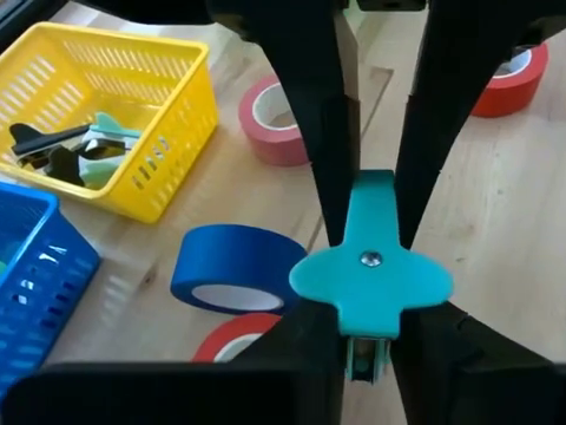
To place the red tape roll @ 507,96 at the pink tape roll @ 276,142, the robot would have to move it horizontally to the left in the image.
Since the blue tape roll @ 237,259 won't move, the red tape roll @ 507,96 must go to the left in the image to meet it.
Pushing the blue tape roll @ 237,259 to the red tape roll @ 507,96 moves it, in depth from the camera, farther
